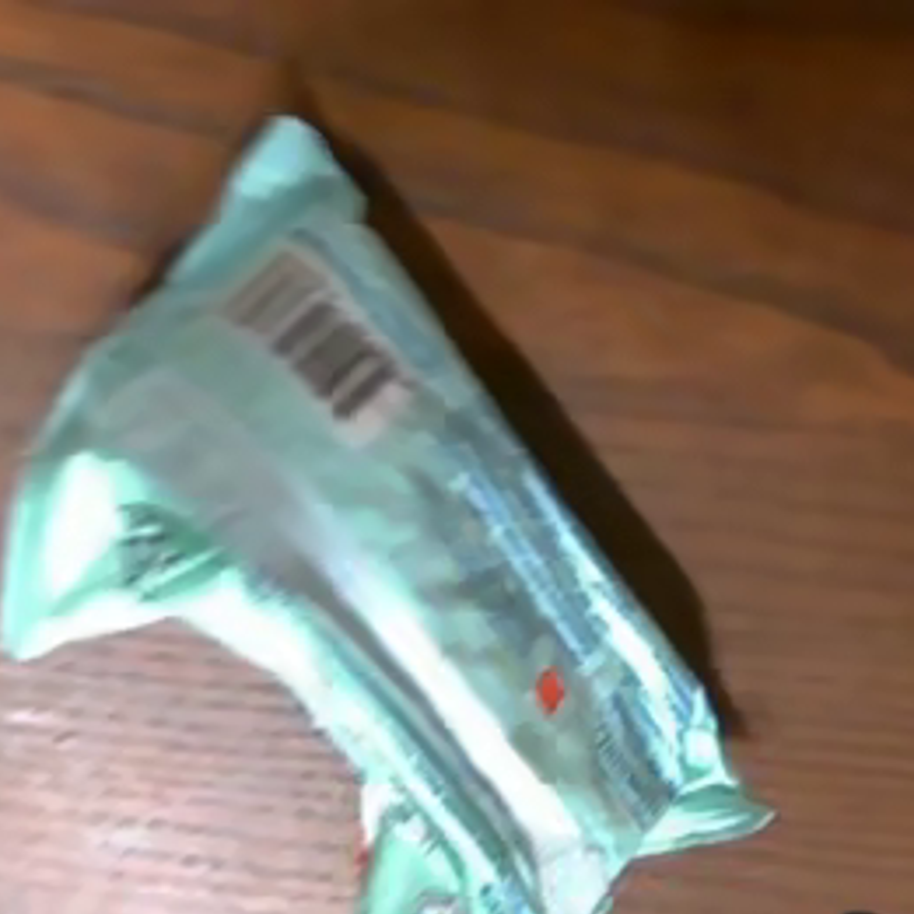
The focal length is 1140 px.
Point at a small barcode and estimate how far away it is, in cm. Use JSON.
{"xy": [288, 309], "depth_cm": 14.7}
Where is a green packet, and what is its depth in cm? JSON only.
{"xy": [288, 495], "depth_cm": 14.2}
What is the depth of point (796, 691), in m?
0.188
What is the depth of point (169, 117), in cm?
16.2
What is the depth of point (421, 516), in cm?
14.8
